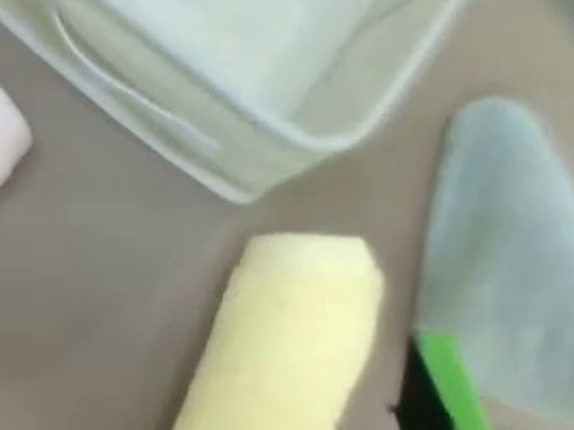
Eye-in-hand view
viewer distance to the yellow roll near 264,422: 0.38 m
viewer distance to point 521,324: 0.38 m
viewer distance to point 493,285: 0.41 m
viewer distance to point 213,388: 0.40 m
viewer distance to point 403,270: 0.49 m
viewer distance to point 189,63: 0.31 m
